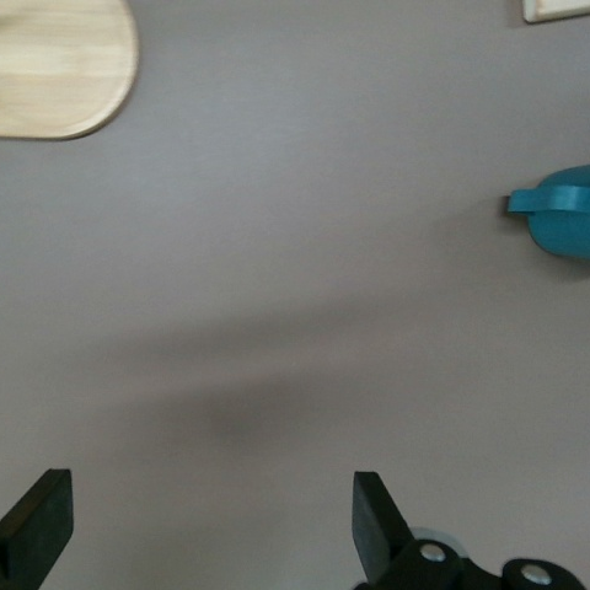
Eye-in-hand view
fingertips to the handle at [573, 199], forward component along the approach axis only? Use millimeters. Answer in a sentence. Measured along the approach axis, the fingertips are short of the handle at [573, 199] by 176 mm.
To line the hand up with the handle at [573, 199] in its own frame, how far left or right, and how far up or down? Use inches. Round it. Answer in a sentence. The sideways and vertical offset from the gripper's axis to the handle at [573, 199] is 9 in to the right and 5 in up.
